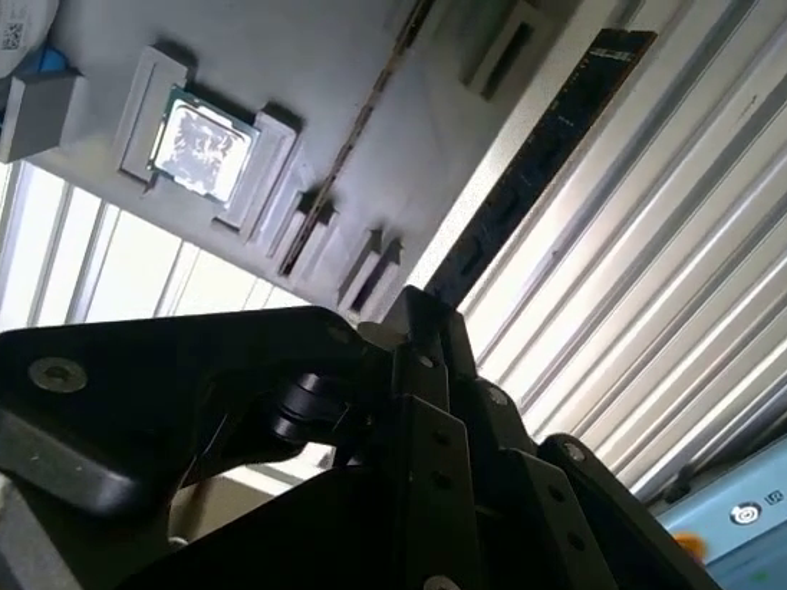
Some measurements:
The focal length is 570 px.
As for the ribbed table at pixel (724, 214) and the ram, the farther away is the ribbed table.
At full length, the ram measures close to 78 mm.
